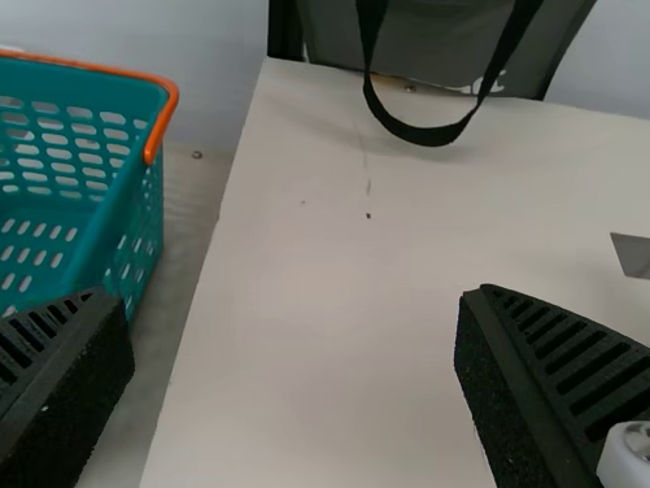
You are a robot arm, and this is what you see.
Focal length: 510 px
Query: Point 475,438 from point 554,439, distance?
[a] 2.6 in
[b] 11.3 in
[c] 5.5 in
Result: b
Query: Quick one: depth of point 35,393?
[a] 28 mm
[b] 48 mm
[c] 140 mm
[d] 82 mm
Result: d
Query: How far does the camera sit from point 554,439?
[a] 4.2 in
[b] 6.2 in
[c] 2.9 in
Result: c
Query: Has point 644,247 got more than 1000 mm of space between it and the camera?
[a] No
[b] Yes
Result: a
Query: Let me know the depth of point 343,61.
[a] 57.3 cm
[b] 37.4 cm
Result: a
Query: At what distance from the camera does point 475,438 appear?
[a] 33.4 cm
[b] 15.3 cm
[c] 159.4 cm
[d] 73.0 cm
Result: a
